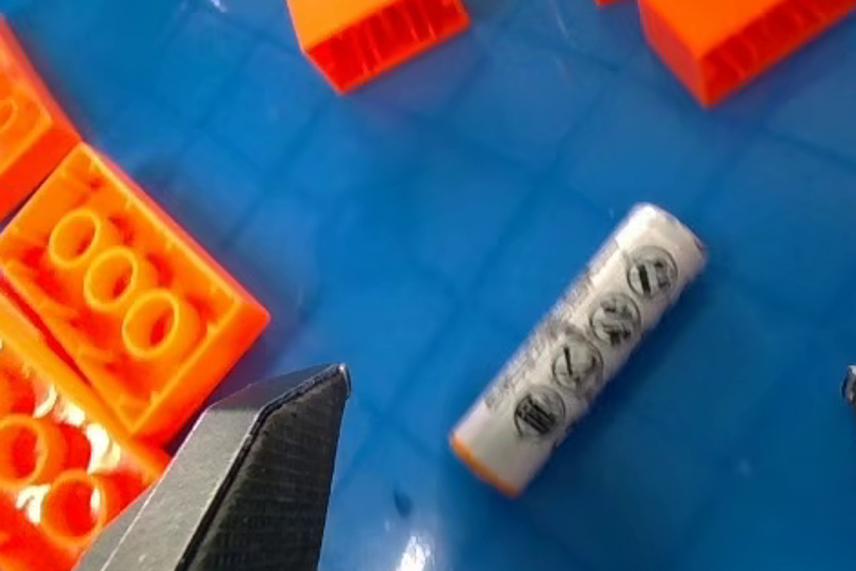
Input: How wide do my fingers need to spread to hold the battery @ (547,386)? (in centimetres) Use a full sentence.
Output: Side to side, the width of the battery @ (547,386) is about 1.3 cm.
